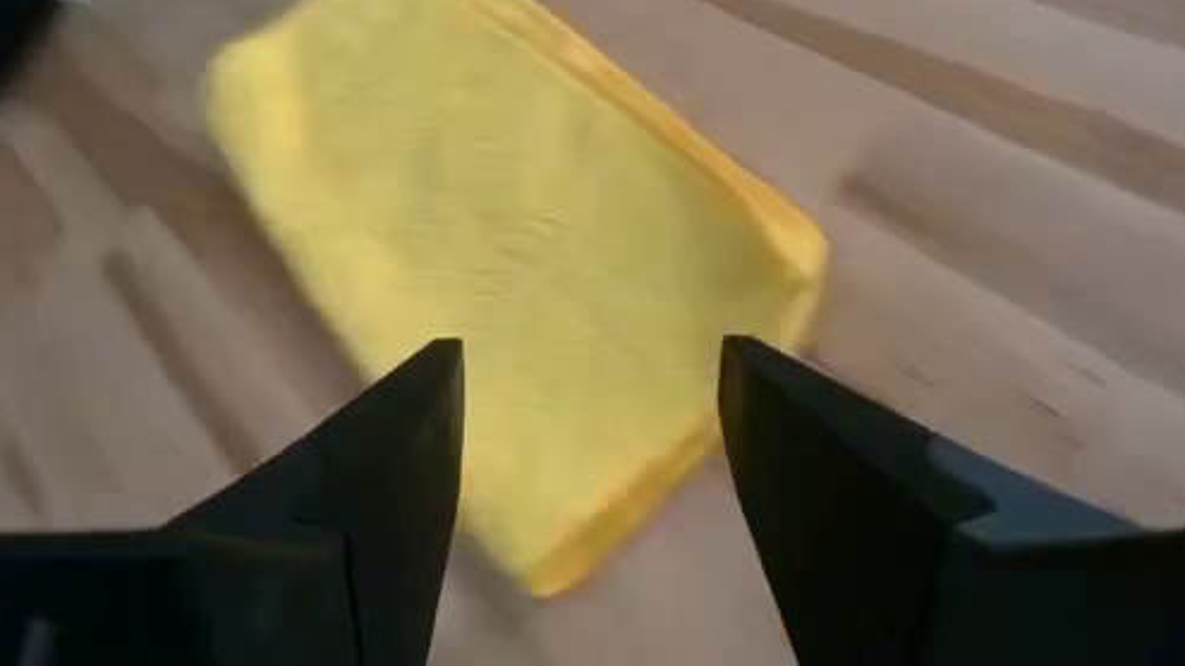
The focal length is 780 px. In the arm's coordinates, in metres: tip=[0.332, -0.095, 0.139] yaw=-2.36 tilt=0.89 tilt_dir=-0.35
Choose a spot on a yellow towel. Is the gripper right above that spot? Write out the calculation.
Yellow towel: pixel (499, 207)
Going straight down, the gripper lands at: (795, 481)
Offset right in the image ≈ -0.097 m
Offset up in the image ≈ 0.109 m
Image right, in the arm's axes = (cos(yaw), sin(yaw)) = (cos(-2.36), sin(-2.36)) = (-0.710, -0.704)
Image up, in the arm's axes = (-sin(yaw), cos(yaw)) = (0.704, -0.710)
Move = offset right × image right + offset up × image up = -0.097 × (-0.710, -0.704) + 0.109 × (0.704, -0.710) = (0.146, -0.009) m
Goal = tip + move = (0.332, -0.095) + (0.146, -0.009) = (0.478, -0.104) m
Distance to move = √(0.146² + (-0.009)²) = 0.146 m
Lined up (within 0.02 m)? 0.146 ≥ 0.02, so no
